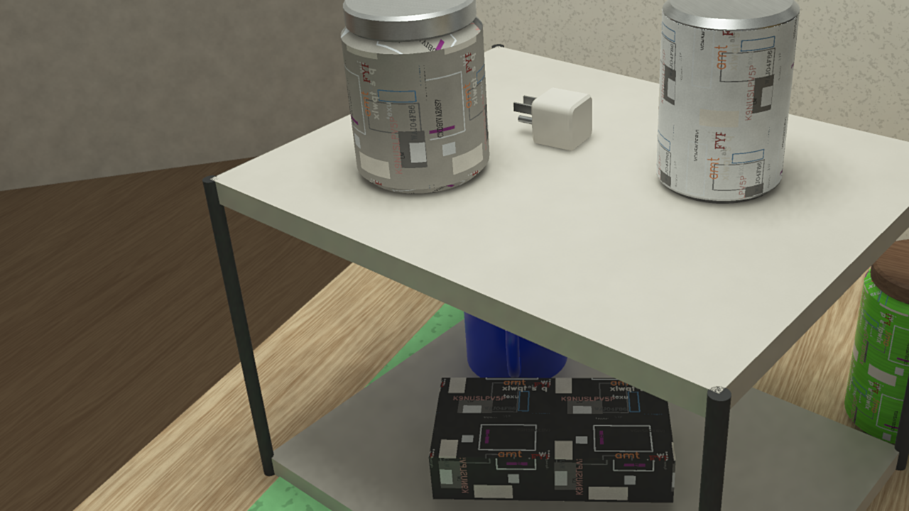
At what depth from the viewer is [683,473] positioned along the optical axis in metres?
0.754

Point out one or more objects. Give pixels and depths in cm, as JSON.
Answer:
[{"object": "can", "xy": [724, 96], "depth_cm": 56.9}, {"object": "box", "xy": [551, 441], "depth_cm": 73.2}]

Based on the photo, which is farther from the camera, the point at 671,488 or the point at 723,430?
the point at 671,488

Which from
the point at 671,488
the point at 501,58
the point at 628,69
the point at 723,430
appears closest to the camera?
the point at 723,430

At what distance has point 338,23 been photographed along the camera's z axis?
3.220 meters

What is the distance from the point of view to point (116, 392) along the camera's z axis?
2349mm

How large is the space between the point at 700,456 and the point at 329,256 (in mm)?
2107

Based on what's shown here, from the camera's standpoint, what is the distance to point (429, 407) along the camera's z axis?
83.7cm

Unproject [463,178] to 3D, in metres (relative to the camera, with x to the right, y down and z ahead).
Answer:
(0.005, -0.047, 0.640)

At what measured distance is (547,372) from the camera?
33.63 inches

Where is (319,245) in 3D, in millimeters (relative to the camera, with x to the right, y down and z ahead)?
(-80, -6, 625)

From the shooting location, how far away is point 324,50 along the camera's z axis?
3.253m

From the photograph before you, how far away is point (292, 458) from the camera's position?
2.610 ft

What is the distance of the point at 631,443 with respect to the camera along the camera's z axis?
72.4 cm

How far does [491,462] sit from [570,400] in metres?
0.083

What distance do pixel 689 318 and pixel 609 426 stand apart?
0.249m

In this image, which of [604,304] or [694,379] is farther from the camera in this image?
[604,304]

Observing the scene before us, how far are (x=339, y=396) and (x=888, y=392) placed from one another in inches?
17.01
